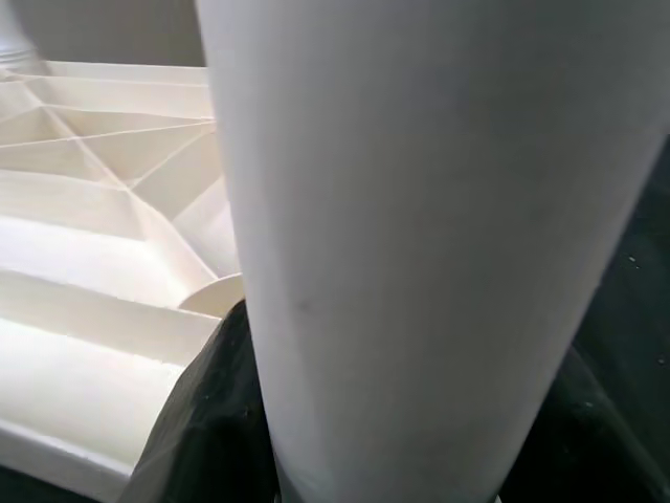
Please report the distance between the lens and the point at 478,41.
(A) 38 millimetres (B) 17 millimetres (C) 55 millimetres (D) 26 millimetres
(A)
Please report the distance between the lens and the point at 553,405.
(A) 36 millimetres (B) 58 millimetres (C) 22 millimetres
(B)
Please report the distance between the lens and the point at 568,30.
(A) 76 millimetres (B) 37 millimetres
(B)
